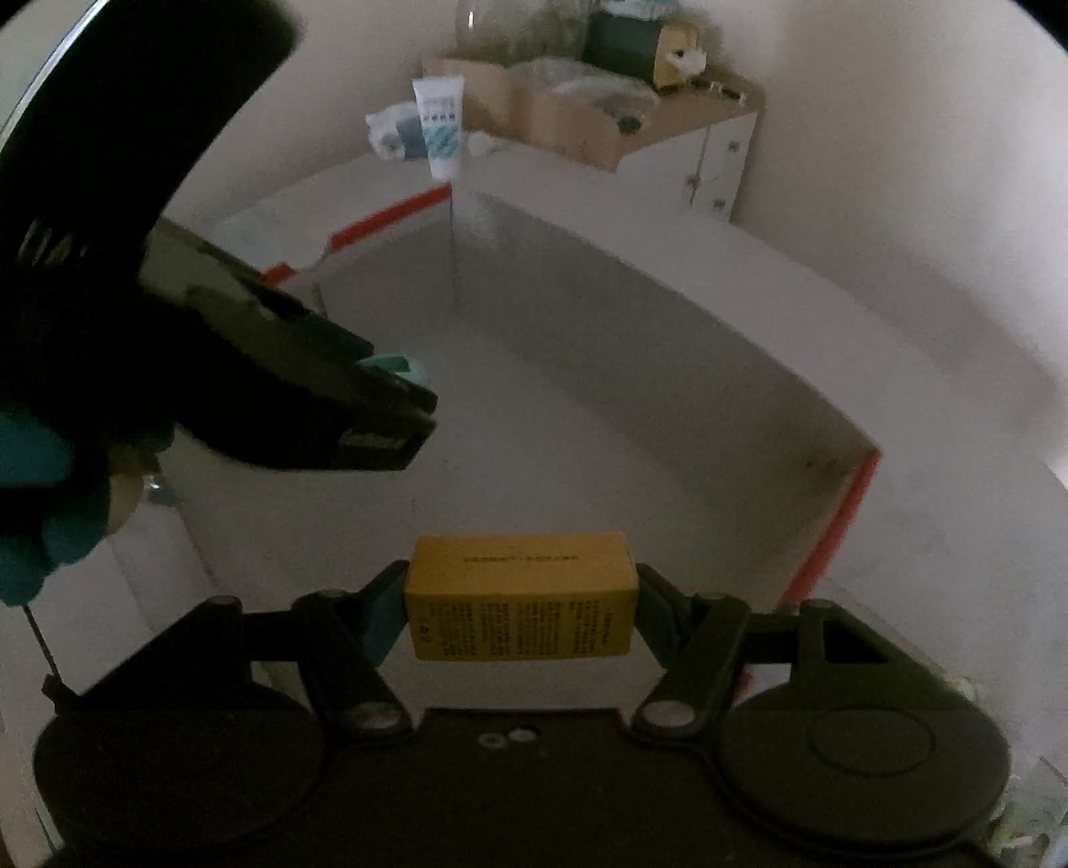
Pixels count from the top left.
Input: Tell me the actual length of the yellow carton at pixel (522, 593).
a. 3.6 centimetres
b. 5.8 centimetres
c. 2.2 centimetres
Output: b
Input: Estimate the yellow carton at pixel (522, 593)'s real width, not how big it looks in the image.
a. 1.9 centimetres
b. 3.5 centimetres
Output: b
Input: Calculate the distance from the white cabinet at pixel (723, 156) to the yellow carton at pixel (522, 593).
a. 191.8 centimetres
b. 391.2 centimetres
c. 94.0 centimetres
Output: c
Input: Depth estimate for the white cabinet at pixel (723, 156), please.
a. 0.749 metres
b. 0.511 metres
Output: a
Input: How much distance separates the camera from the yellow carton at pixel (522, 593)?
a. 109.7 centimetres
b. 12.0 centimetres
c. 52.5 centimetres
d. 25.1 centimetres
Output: b
